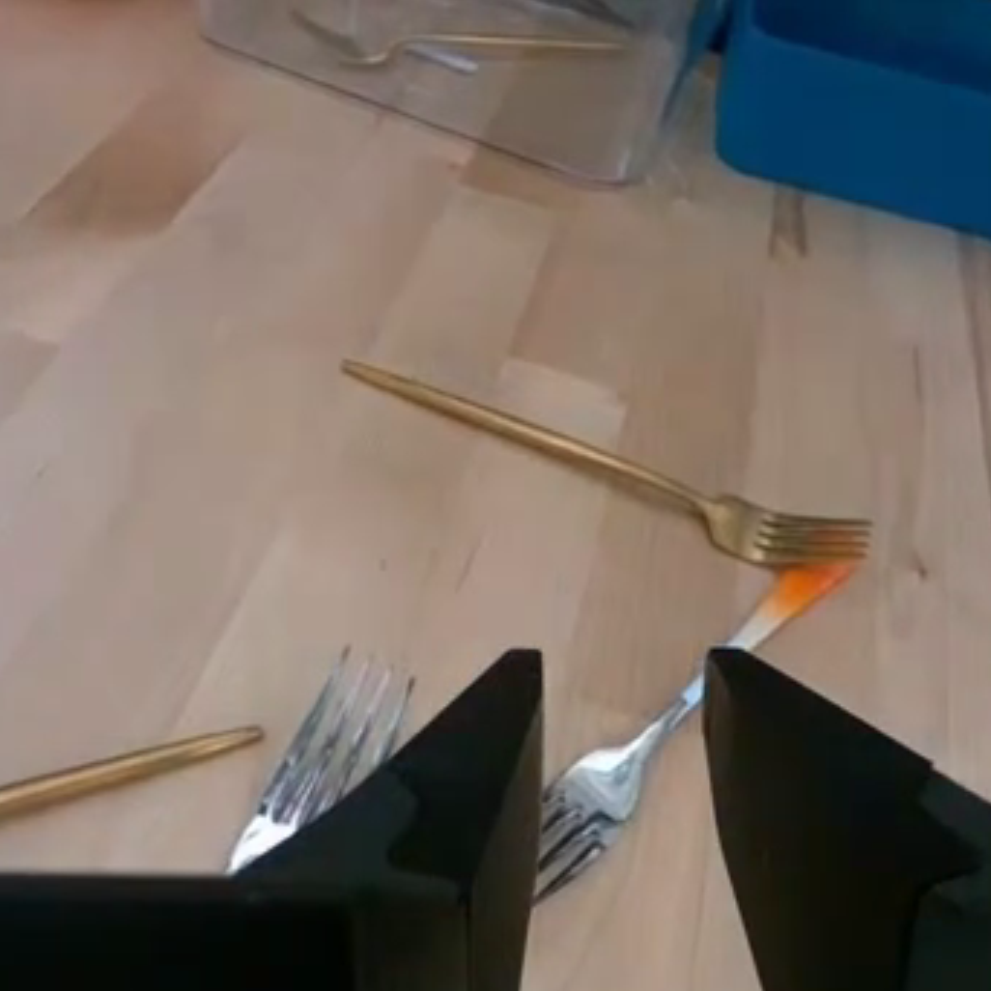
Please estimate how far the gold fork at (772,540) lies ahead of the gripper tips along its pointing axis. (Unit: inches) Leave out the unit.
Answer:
7.6
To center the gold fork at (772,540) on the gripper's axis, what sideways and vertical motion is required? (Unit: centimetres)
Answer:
6.9 to the right and 5.7 down
